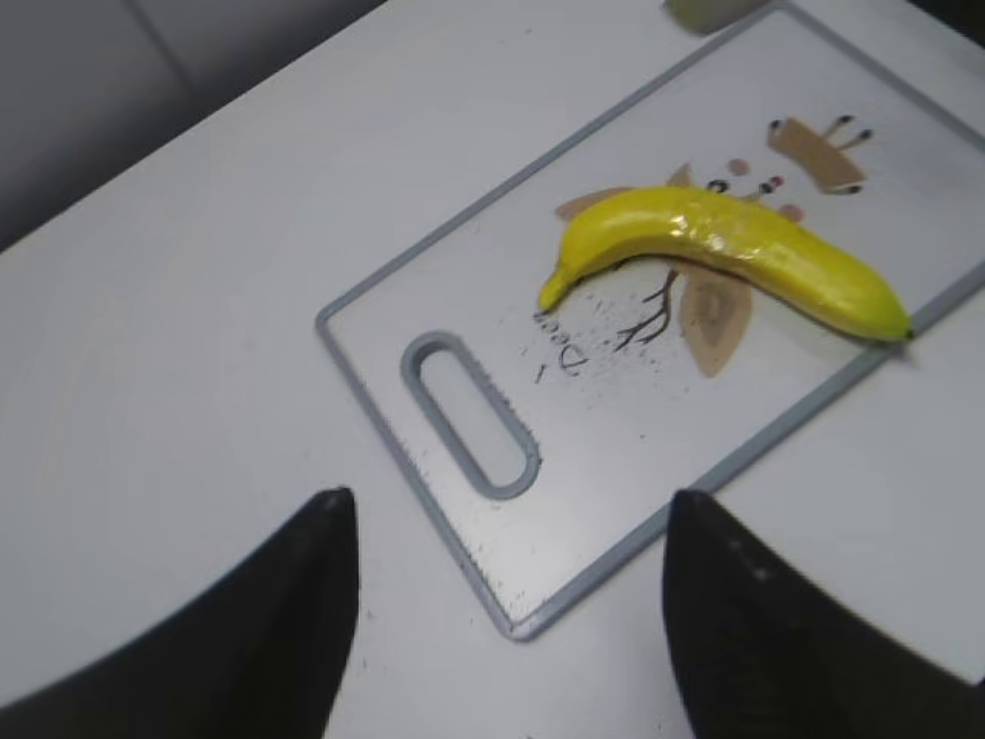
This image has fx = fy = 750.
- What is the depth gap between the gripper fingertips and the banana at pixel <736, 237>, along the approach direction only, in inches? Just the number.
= 11.3
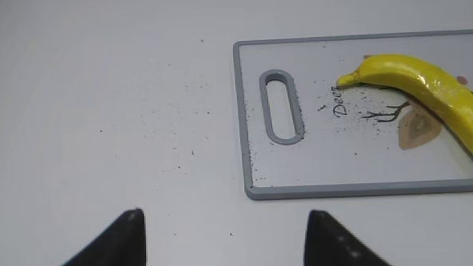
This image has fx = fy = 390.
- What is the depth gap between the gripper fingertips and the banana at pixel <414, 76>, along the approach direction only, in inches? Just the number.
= 12.2
